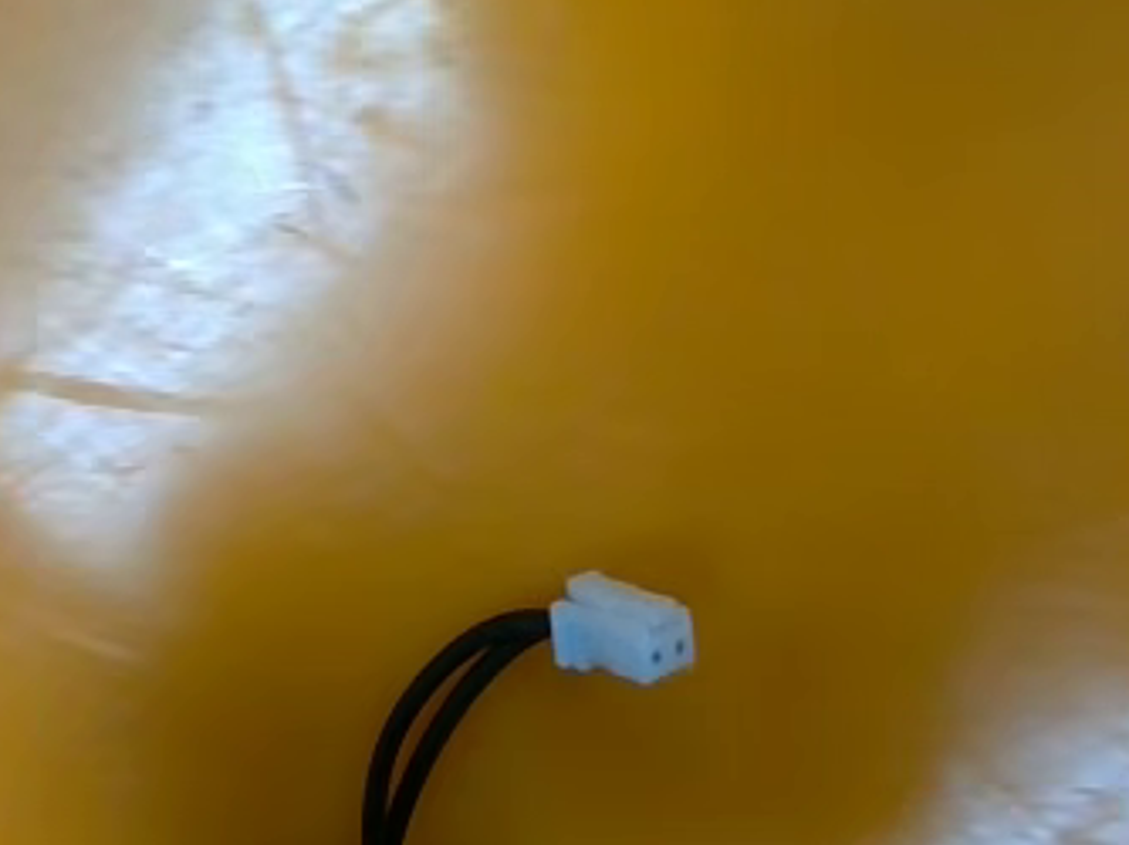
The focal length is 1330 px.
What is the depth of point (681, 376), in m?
0.089
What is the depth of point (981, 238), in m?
0.083
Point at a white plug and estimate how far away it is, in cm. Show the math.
Pixel: (599, 626)
Endpoints: (550, 615), (693, 643)
Apparent size = sqrt((693 - 550)**2 + (643 - 615)**2) = 146 px
True size ~ 1.0 cm
Depth = focal length * true size / apparent size = 1330 * 1.0 / 146 = 9.1 cm
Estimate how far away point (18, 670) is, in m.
0.103
